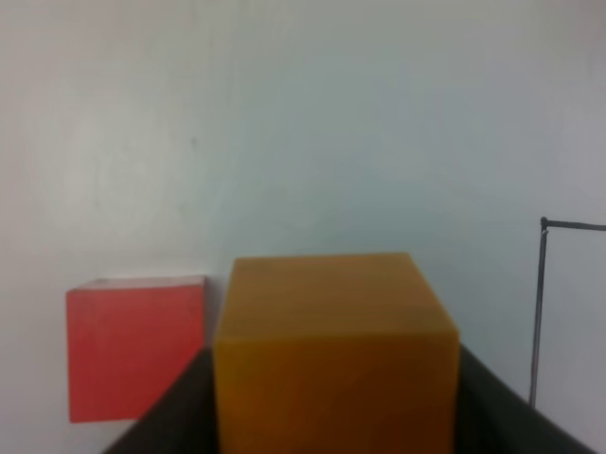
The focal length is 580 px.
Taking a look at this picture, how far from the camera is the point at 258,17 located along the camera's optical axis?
222mm

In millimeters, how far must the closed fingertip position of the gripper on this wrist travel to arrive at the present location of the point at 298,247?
106

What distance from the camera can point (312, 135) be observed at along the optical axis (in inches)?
8.87

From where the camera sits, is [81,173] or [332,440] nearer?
[332,440]

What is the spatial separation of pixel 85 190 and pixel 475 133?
0.153m

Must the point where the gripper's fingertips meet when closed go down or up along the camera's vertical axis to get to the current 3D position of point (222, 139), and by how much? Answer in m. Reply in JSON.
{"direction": "up", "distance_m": 0.064}

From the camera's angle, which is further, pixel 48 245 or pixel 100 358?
pixel 48 245

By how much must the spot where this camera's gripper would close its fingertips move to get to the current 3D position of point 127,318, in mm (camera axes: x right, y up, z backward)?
(-57, 2, -59)

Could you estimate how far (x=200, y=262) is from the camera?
218 mm

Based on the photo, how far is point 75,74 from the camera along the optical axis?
0.210 metres

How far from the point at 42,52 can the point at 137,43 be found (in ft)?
0.109

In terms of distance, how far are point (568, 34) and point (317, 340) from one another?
0.212m

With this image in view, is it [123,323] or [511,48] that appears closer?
[123,323]

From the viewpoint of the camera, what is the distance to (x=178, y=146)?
21.7 centimetres

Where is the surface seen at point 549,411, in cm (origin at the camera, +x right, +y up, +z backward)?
(4.3, -3.2, -10.3)

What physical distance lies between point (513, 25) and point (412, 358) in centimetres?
19.2

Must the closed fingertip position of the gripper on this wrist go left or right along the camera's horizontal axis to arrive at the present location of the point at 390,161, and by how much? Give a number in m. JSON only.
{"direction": "right", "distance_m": 0.032}

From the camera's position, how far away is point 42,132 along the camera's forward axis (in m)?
0.208

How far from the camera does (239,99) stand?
22.1 cm

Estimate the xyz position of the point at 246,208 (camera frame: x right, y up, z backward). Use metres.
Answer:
(-0.022, 0.008, -0.221)

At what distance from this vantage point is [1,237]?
0.206 metres

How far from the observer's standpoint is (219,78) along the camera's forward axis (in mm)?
219

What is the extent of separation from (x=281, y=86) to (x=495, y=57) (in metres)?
0.090

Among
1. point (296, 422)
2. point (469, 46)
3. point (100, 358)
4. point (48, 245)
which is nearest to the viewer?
point (296, 422)

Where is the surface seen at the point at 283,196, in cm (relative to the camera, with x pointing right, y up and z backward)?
(-0.8, 1.3, -22.3)

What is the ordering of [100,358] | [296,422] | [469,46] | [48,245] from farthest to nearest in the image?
1. [469,46]
2. [48,245]
3. [100,358]
4. [296,422]

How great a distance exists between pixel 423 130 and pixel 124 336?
0.451 feet
